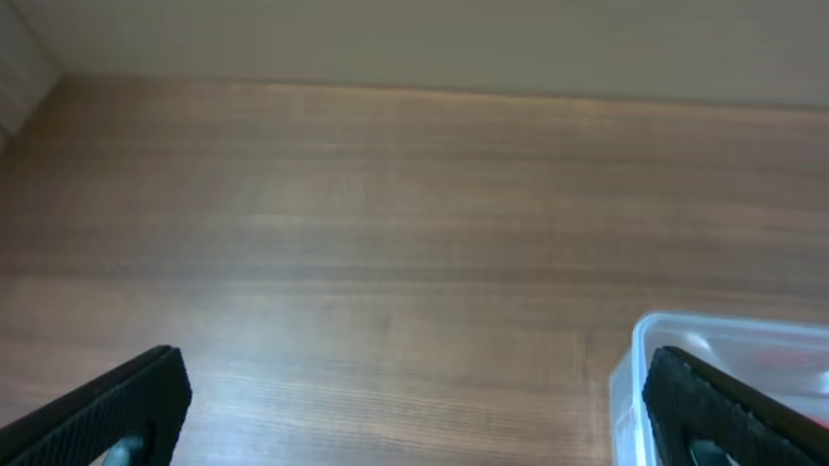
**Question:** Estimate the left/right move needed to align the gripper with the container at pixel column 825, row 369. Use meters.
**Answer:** Right: 0.317 meters

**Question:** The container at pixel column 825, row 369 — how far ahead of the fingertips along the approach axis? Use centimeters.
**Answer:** 20.9 centimeters

